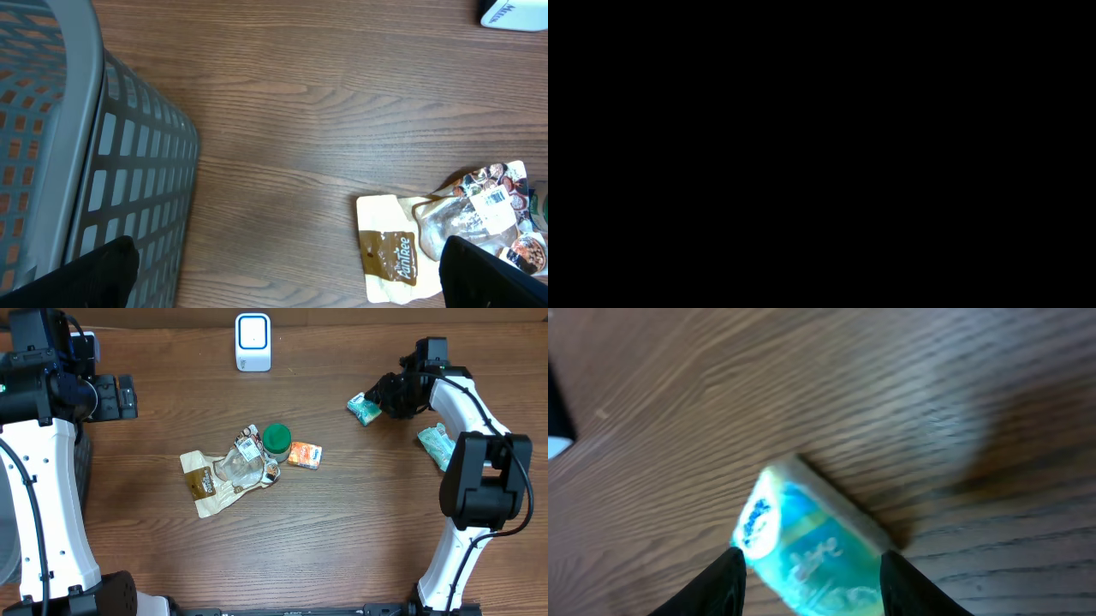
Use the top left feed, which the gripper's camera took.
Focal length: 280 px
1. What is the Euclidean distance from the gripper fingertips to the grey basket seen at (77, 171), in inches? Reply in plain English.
I'd put it at 4.3 in.
